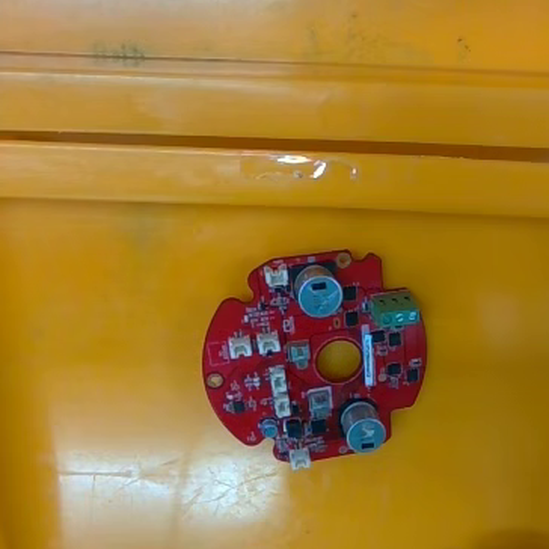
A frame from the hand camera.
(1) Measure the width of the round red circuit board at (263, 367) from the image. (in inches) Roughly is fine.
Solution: Approx. 4 in.
